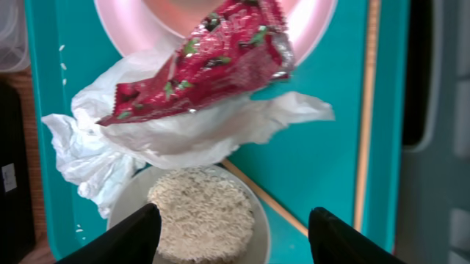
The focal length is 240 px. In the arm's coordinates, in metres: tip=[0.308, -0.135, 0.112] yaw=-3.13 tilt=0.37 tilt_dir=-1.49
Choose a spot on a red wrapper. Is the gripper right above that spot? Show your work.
Red wrapper: at (233, 55)
Spot straight below the gripper: (238, 159)
Error right in the picture ~ -0.002 m
Error up in the picture ~ 0.075 m
Picture right, in the arm's axes = (cos(yaw), sin(yaw)) = (cos(-3.13), sin(-3.13)) = (-1.000, -0.012)
Picture up, in the arm's axes = (-sin(yaw), cos(yaw)) = (0.012, -1.000)
Move = error right * picture right + error up * picture up = -0.002 * (-1.000, -0.012) + 0.075 * (0.012, -1.000) = (0.003, -0.075) m
Goal = tip + move = (0.308, -0.135) + (0.003, -0.075) = (0.311, -0.210) m
Distance to move = sqrt(0.003**2 + (-0.075)**2) = 0.075 m
Lined up (within 0.02 m)? 0.075 >= 0.02, so no
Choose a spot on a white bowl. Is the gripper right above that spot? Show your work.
White bowl: at (131, 201)
Spot straight below the gripper: (238, 159)
Error right in the picture ~ -0.083 m
Error up in the picture ~ -0.028 m
Picture right, in the arm's axes = (cos(yaw), sin(yaw)) = (cos(-3.13), sin(-3.13)) = (-1.000, -0.012)
Picture up, in the arm's axes = (-sin(yaw), cos(yaw)) = (0.012, -1.000)
Move = error right * picture right + error up * picture up = -0.083 * (-1.000, -0.012) + (-0.028) * (0.012, -1.000) = (0.083, 0.029) m
Goal = tip + move = (0.308, -0.135) + (0.083, 0.029) = (0.391, -0.106) m
Distance to move = sqrt(0.083**2 + 0.029**2) = 0.088 m
Lined up (within 0.02 m)? 0.088 >= 0.02, so no
